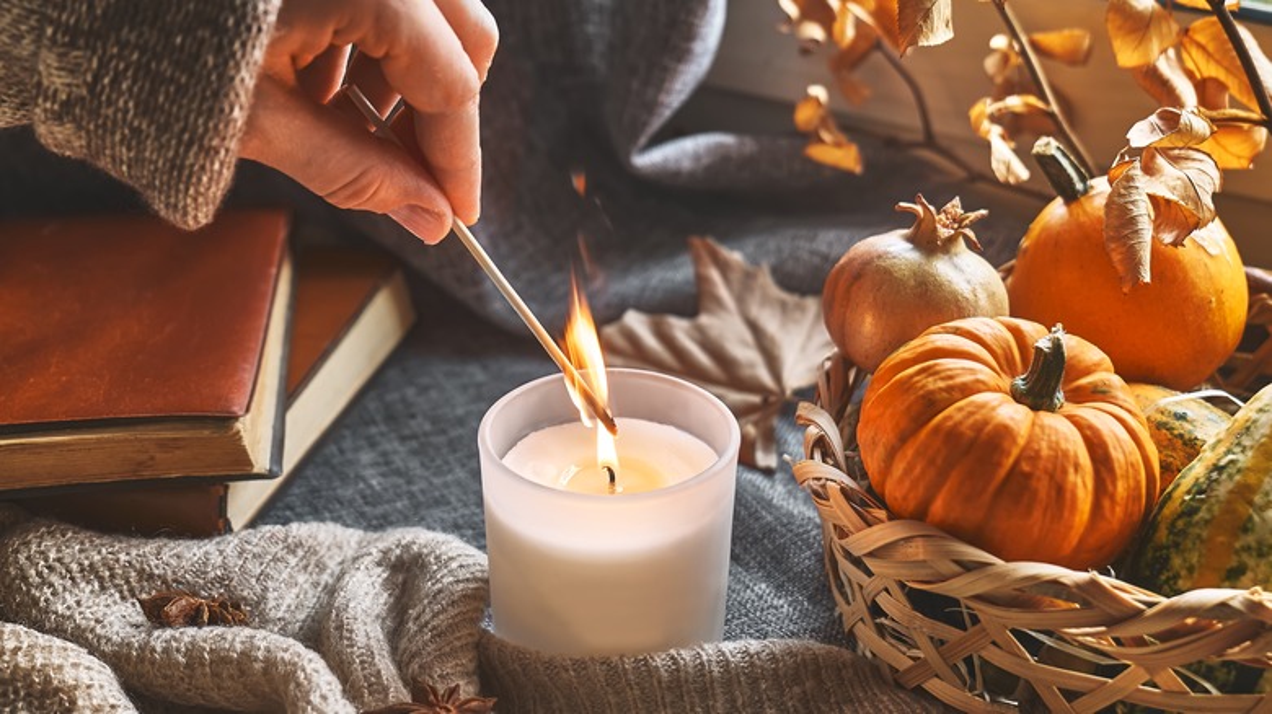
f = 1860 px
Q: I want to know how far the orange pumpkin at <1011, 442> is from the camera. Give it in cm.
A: 50.8
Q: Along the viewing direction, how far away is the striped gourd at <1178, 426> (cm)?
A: 55.5
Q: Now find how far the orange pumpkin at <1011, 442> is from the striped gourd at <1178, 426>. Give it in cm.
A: 7.6
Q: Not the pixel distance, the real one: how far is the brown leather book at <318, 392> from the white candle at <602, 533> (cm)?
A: 18.5
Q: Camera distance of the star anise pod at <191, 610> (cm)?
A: 56.3
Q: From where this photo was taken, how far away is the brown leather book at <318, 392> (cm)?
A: 67.4
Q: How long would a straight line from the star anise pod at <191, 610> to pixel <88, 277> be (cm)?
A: 15.0
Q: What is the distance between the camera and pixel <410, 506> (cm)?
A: 65.6
